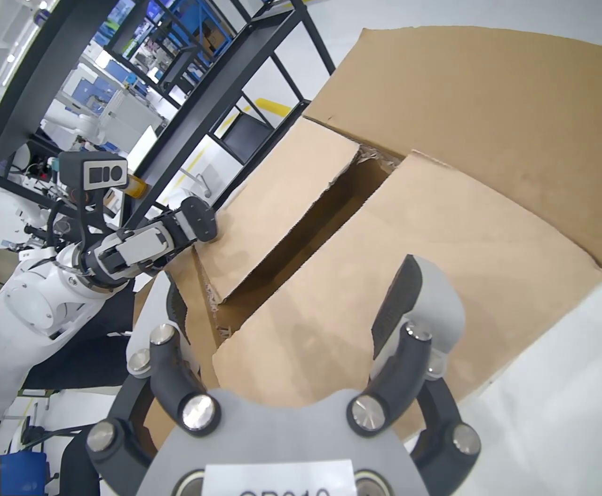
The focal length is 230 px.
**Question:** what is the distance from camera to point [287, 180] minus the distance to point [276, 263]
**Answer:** Approximately -129 millimetres.

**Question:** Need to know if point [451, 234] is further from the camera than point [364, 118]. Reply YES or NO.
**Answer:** NO.

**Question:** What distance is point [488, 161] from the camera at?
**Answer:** Approximately 139 millimetres.

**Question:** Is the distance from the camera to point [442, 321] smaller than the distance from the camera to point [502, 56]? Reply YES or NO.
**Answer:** YES.

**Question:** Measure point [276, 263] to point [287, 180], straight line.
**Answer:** Approximately 168 millimetres.

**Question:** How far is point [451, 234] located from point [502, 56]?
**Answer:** Approximately 151 millimetres.

